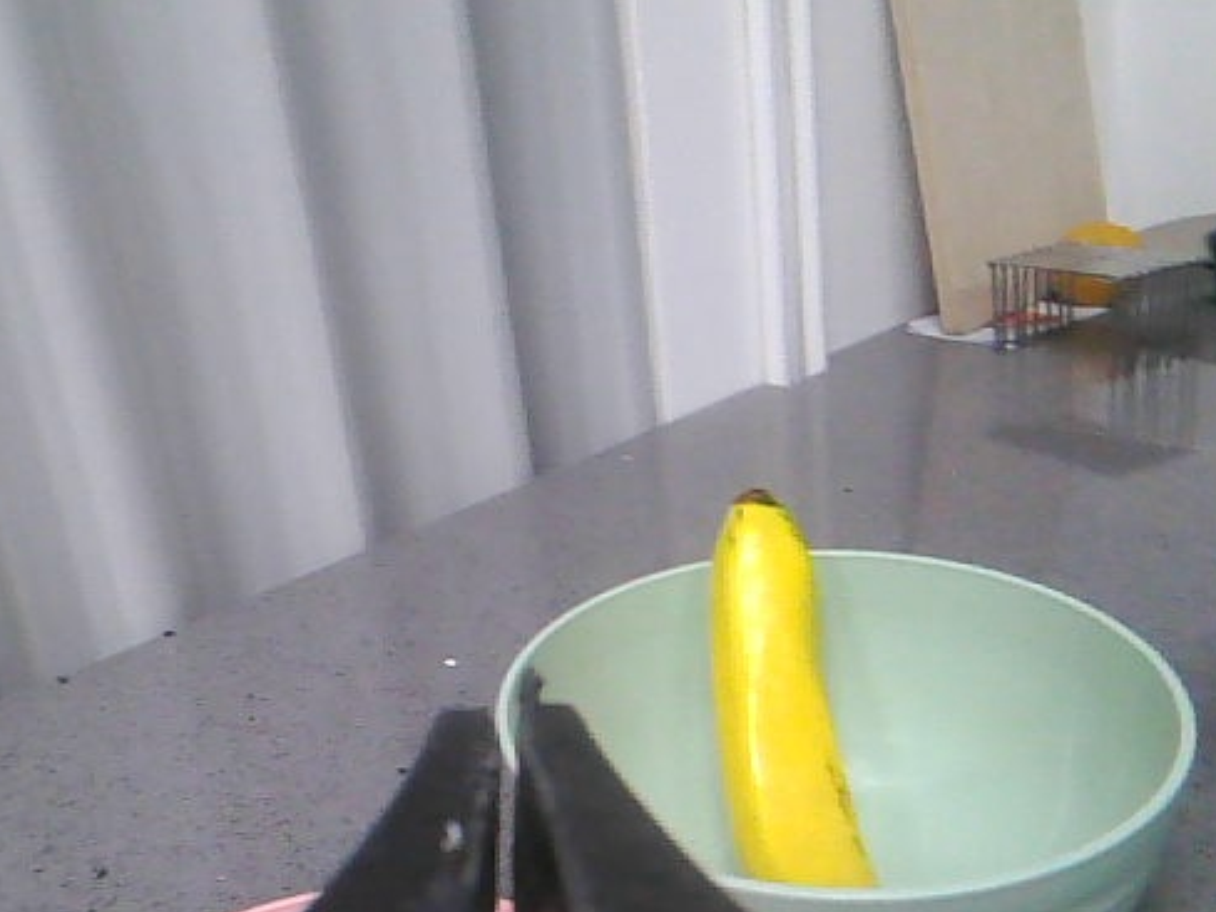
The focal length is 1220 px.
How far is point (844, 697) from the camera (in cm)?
45.0
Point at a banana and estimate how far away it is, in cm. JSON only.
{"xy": [789, 803], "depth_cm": 39.2}
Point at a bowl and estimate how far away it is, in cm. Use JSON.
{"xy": [1018, 734], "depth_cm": 41.2}
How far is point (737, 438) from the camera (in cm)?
88.5
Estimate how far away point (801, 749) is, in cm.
40.3
